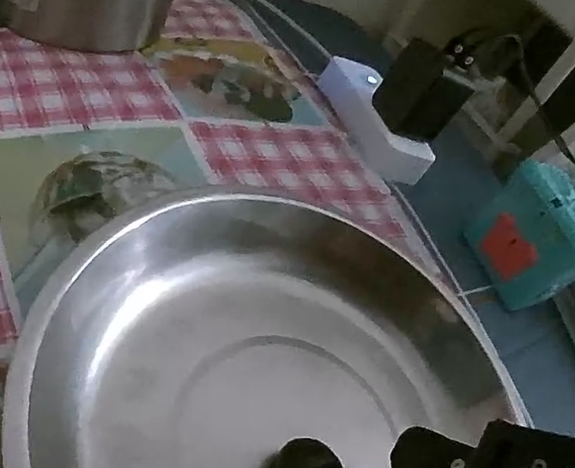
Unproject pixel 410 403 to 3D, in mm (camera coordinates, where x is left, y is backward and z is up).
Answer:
(-63, -245, -78)

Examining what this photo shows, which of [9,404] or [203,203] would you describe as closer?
[9,404]

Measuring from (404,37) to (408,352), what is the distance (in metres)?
0.513

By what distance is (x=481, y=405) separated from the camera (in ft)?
0.801

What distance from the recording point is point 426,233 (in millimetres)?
358

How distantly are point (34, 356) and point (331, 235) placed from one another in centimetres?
15.5

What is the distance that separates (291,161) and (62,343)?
0.205 meters

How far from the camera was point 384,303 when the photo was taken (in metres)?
0.266

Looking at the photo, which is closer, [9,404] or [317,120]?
[9,404]

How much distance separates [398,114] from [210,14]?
0.640 feet

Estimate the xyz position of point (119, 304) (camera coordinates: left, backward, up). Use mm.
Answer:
(64, -192, -26)

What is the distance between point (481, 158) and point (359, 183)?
0.767 feet

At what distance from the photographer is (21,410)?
5.05 inches

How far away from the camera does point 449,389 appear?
25.3 cm

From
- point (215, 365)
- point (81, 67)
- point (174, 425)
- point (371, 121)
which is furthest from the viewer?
point (371, 121)

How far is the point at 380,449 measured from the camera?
0.724 ft

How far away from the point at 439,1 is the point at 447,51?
329 mm

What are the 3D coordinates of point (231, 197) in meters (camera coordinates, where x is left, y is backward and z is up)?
(0.024, -0.229, 0.016)

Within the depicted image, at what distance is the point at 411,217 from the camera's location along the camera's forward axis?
359mm

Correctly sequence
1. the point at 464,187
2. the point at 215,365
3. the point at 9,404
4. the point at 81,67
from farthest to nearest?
1. the point at 464,187
2. the point at 81,67
3. the point at 215,365
4. the point at 9,404

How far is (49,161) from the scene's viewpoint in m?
0.240

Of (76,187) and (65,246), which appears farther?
(76,187)

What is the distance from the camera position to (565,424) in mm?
316
